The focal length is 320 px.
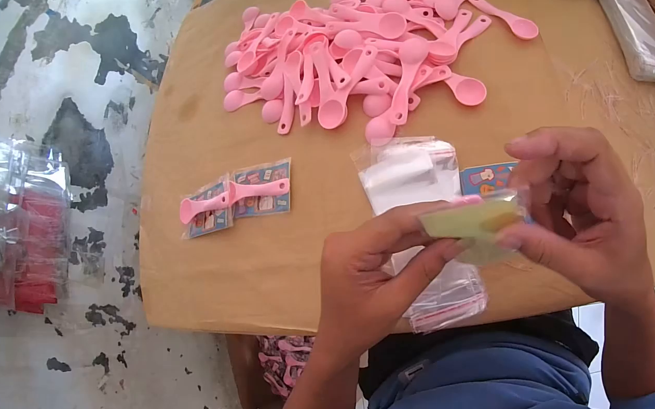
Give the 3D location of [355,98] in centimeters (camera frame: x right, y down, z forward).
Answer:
(3.0, -13.1, 37.8)

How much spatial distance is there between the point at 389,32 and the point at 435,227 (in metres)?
0.292

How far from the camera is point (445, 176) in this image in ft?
1.036

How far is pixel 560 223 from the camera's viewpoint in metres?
0.184

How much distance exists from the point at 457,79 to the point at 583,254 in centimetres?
25.9

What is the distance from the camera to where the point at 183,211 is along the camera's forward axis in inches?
17.92

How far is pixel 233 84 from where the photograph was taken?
1.534 ft

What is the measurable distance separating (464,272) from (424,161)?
4.89 inches

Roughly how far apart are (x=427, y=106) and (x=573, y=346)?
429mm

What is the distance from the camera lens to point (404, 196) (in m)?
0.328

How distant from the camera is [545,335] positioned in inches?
14.30

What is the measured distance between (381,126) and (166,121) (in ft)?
1.370

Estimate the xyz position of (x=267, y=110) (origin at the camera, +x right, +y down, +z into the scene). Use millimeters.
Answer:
(-88, -130, 430)

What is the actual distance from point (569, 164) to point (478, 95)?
0.196 metres

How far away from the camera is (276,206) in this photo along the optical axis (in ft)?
1.311

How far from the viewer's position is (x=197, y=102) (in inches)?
20.29

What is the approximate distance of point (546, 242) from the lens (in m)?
0.151

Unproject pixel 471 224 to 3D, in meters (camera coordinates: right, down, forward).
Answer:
(0.086, 0.011, 0.179)
